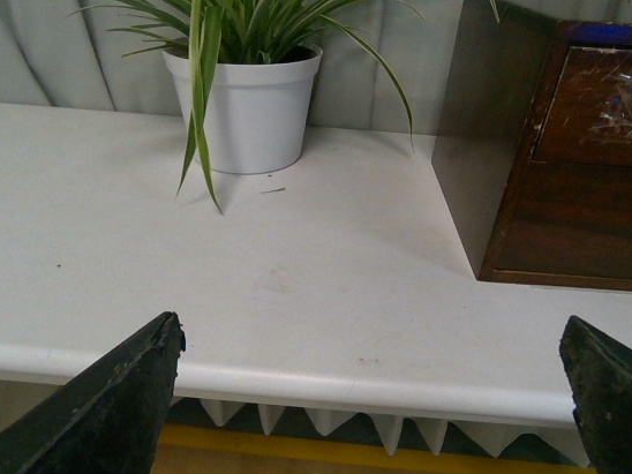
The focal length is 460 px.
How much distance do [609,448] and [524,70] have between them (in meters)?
0.308

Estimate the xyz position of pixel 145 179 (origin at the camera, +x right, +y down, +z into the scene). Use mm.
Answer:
(-200, -68, 544)

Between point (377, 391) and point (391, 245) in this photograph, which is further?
point (391, 245)

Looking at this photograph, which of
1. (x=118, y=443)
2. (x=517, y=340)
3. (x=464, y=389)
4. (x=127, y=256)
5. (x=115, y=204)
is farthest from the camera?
(x=115, y=204)

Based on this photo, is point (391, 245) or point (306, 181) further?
point (306, 181)

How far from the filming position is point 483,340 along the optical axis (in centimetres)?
33.8

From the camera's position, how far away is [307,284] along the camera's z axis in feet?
1.277

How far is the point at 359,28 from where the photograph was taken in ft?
1.989

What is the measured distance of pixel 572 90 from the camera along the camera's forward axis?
1.000ft

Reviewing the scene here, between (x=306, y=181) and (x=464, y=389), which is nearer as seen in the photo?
(x=464, y=389)

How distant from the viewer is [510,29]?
1.185 feet

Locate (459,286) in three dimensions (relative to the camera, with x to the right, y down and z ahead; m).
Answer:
(0.123, 0.043, 0.392)

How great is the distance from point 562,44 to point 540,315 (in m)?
0.200

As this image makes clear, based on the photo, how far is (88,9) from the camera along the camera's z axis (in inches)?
24.97

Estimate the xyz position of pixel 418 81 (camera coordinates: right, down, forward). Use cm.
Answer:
(14.4, -21.9, 64.8)

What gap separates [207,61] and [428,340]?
312 mm

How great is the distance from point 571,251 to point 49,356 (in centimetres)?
40.6

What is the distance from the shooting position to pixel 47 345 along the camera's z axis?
32.2 cm

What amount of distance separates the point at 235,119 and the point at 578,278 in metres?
0.373

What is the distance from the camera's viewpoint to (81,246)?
16.79 inches

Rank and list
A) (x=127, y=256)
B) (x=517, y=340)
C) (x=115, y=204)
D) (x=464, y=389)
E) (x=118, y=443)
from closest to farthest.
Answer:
(x=118, y=443) → (x=464, y=389) → (x=517, y=340) → (x=127, y=256) → (x=115, y=204)

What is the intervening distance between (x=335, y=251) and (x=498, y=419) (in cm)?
19.8

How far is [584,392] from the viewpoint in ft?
0.295
